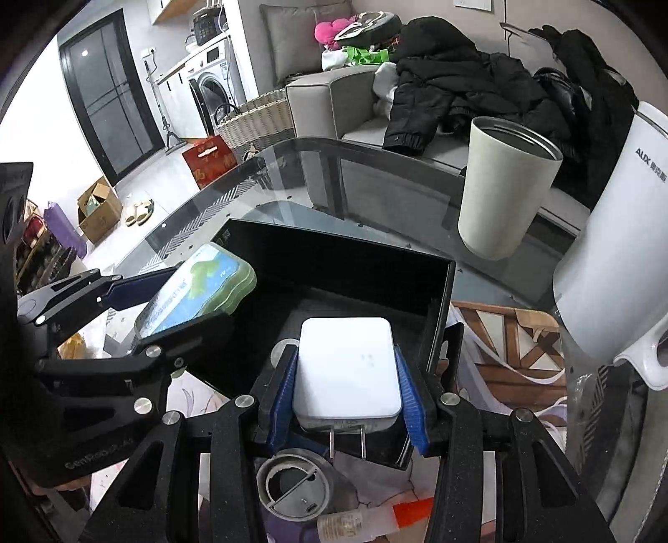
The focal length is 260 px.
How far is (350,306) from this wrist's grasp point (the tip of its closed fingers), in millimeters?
81

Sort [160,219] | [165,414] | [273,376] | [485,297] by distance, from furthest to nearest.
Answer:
[160,219]
[485,297]
[273,376]
[165,414]

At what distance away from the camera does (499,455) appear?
6.1cm

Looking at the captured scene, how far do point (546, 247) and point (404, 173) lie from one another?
23.3cm

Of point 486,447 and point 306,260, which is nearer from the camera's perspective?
point 486,447

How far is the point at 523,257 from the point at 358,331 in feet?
0.752

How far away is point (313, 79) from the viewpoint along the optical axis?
561 mm

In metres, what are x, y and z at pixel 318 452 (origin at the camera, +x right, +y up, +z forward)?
(-0.019, -0.113, 0.152)

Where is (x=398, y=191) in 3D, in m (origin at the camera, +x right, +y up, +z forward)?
(0.073, 0.136, 0.331)

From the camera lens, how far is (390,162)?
0.375m

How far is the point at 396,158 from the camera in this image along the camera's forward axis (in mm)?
372

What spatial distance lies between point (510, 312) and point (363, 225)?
185 millimetres

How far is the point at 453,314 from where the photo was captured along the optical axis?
20.3 cm

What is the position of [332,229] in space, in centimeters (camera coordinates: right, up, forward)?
(-1.6, 7.0, 29.0)

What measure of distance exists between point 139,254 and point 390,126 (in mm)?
641

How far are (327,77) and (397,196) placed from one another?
0.567 meters

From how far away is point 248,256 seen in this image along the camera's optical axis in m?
0.215

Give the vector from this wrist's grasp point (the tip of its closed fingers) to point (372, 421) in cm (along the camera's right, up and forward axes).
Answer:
(1.0, -1.6, -3.6)

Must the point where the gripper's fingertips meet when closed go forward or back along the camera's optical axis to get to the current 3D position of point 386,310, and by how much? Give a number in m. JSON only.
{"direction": "forward", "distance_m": 0.072}

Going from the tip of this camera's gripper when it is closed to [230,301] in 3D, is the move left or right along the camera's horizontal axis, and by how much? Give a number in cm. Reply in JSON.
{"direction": "left", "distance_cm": 6.2}

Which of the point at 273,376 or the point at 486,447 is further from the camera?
the point at 273,376

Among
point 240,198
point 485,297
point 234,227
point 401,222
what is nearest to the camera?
point 234,227

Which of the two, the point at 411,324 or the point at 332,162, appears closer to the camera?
the point at 411,324

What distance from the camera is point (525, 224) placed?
7.29 inches

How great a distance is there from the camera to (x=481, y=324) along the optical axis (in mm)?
194

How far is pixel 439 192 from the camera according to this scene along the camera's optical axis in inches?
12.60

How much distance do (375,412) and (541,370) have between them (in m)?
0.168
